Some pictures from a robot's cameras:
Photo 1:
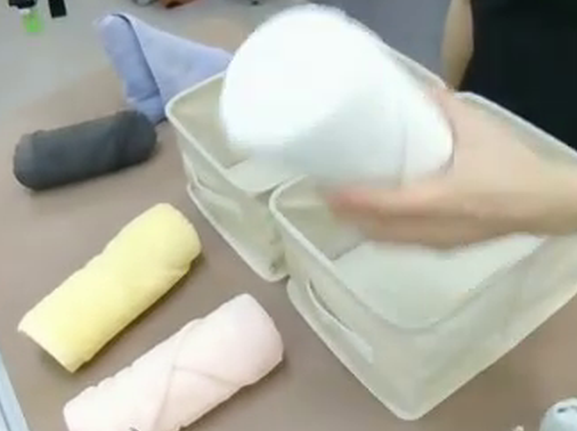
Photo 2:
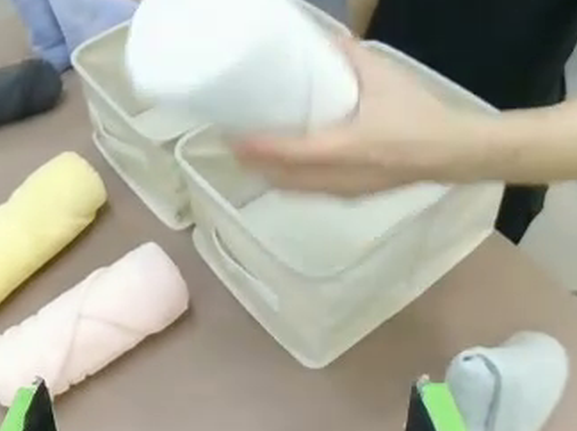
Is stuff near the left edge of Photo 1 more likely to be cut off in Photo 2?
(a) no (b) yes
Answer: b
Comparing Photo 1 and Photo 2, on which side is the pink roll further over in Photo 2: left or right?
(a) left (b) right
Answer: a
